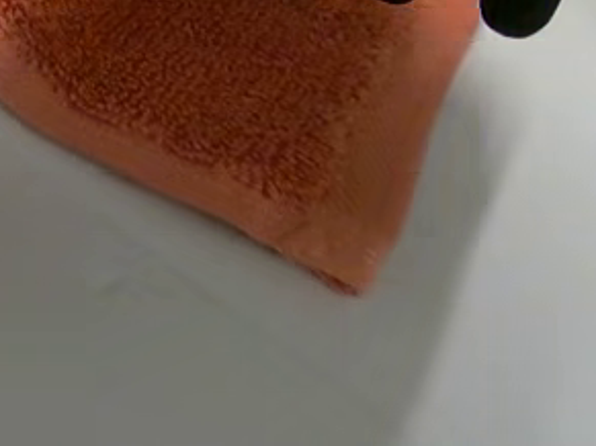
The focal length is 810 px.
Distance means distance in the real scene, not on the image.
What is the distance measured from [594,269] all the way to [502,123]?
0.038 metres

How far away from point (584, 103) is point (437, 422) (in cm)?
11.2

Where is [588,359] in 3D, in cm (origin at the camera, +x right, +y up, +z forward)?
(4.8, -2.2, 14.2)

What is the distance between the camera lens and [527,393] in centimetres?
13.1

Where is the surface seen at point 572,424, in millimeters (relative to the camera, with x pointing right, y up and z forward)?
(41, -30, 131)

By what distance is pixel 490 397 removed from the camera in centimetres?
12.7

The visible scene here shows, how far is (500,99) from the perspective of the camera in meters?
0.187

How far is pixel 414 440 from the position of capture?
117 millimetres

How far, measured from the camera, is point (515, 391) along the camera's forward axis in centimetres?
13.0

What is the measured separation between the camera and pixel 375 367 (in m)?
0.121

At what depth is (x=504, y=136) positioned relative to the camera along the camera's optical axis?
17.7 centimetres

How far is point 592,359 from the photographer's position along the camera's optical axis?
14.3 centimetres

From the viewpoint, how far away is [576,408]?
0.439ft

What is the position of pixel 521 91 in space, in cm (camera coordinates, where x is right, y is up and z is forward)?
(5.2, 3.1, 19.4)
